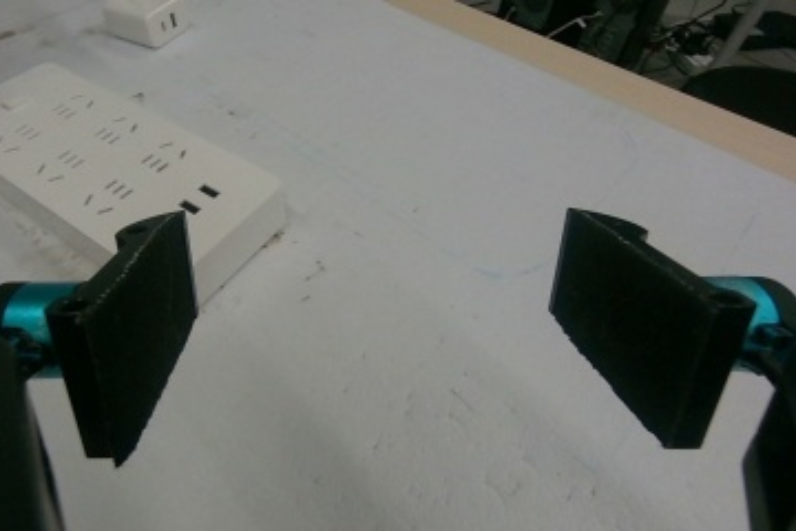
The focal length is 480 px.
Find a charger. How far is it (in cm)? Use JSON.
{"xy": [144, 23], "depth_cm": 39.3}
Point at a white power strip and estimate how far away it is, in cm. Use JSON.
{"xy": [87, 160], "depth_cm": 26.7}
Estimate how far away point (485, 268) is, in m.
0.252
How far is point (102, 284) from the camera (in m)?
0.078
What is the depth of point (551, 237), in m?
0.265
